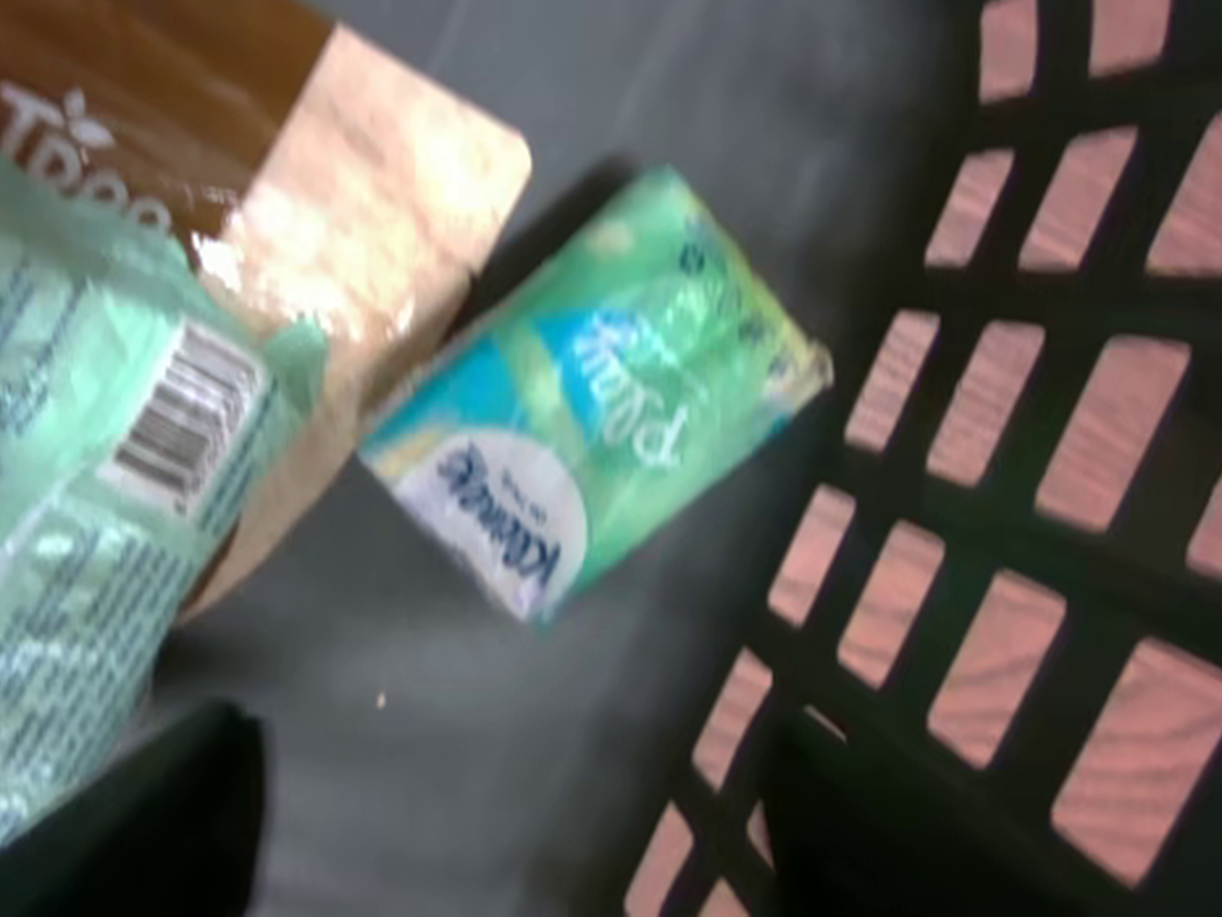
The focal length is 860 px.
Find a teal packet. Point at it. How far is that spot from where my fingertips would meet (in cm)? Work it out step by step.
Where the fingertips would meet: pixel (492, 748), depth ≈ 9.5 cm
Teal packet: pixel (637, 369), depth ≈ 13.9 cm
Ahead = object depth − fingertip depth = 13.9 − 9.5 = 4.4 cm
Right of the fingertips ≈ 2.3 cm
Down from the fingertips ≈ -4.6 cm
Total distance = √(ahead² + right² + down²) = √(4.4² + 2.3² + (-4.6)²) = 6.8 cm
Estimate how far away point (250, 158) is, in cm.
14.6
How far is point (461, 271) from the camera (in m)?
0.167
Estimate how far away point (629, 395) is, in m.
0.139
